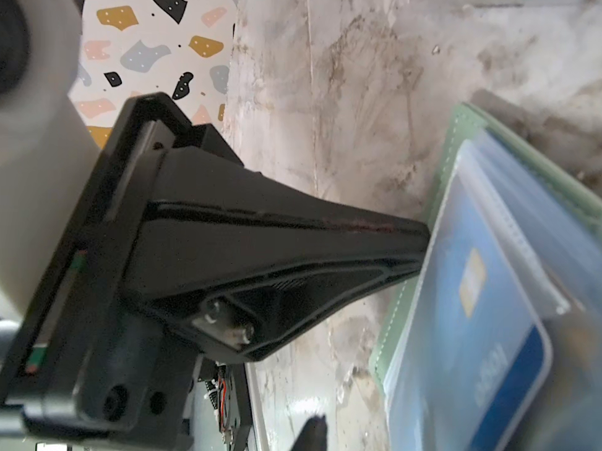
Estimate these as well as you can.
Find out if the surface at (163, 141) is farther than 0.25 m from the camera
No.
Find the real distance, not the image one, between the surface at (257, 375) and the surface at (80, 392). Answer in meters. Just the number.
0.259
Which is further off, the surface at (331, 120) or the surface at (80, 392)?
surface at (331, 120)
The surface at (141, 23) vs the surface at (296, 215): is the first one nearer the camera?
No.
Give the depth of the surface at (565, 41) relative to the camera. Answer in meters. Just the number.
0.082
